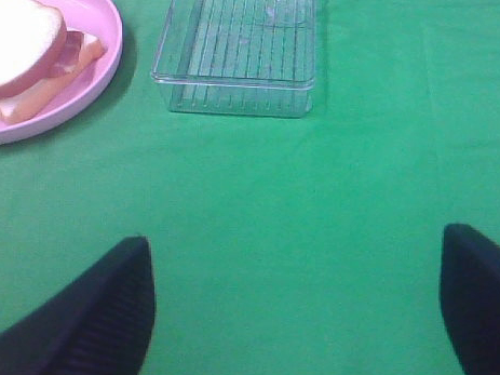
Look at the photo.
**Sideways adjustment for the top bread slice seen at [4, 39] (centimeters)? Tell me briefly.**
Close to 22.4 cm left.

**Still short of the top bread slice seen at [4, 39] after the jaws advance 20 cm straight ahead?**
yes

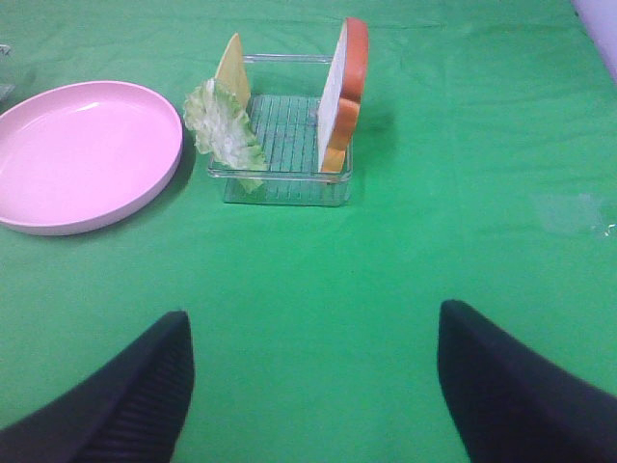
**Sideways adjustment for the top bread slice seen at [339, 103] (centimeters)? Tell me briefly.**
Close to 3.3 cm right.

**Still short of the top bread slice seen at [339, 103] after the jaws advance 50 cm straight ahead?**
no

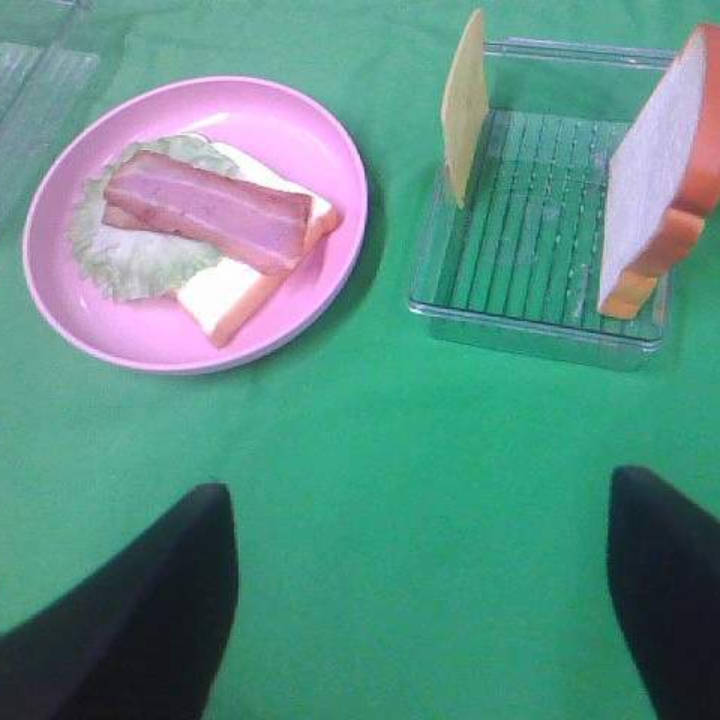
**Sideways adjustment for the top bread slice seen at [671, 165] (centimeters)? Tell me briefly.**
Close to 12.4 cm right.

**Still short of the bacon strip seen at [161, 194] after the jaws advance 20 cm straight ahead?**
yes

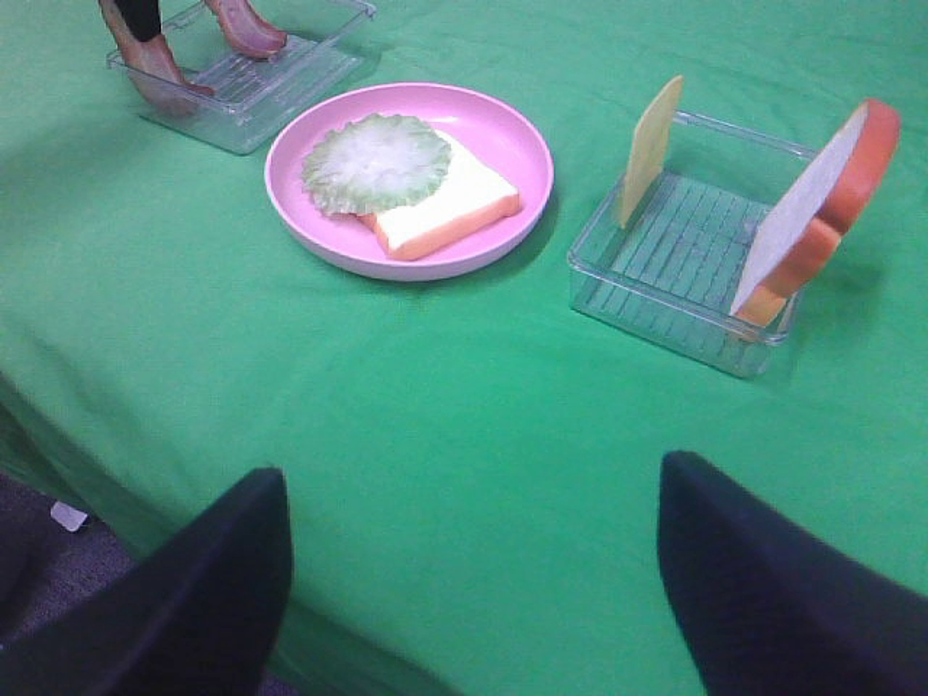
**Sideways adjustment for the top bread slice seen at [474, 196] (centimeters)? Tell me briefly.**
Close to 1.6 cm right.

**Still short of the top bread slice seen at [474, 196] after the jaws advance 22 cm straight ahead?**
yes

